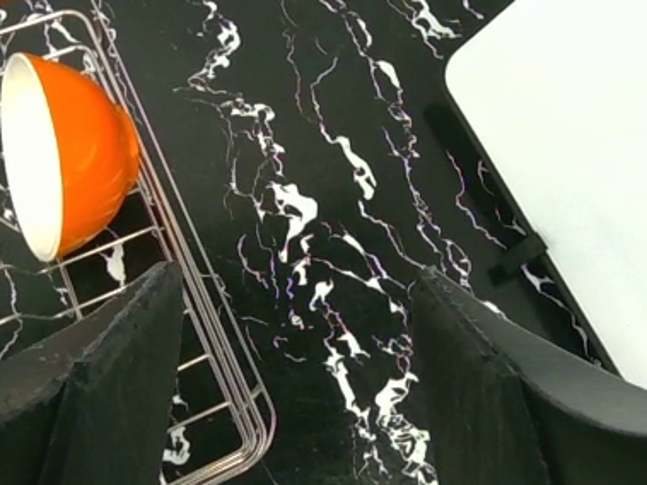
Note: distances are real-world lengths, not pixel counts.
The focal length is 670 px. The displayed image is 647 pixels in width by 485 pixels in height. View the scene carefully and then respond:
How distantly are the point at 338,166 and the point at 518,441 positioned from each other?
39.8 centimetres

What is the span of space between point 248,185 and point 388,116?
0.115 m

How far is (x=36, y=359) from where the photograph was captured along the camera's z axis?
9.2 cm

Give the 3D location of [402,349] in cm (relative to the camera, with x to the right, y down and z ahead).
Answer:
(4.9, 6.7, 43.3)

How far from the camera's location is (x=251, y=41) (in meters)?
0.505

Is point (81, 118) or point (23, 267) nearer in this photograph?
point (81, 118)

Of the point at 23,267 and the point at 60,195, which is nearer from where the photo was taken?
the point at 60,195

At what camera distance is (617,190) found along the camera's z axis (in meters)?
0.400

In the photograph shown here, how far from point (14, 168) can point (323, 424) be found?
0.815 feet

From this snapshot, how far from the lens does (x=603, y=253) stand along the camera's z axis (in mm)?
408

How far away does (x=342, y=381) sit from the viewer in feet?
1.390

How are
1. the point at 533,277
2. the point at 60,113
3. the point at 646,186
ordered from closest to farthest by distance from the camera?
the point at 60,113, the point at 646,186, the point at 533,277

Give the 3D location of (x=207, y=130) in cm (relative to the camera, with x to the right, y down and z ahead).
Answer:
(-8.4, -8.1, 47.7)

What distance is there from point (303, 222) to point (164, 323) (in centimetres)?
33.0

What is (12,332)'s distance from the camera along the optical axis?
42.0 centimetres

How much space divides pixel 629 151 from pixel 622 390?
0.347 meters

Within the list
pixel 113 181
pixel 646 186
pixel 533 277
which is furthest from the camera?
pixel 533 277

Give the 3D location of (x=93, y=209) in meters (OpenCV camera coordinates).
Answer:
(-0.123, -0.018, 0.352)

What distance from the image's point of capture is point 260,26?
51.0cm

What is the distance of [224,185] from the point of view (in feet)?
1.519

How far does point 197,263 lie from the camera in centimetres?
44.3

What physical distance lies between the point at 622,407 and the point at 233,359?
0.360 metres
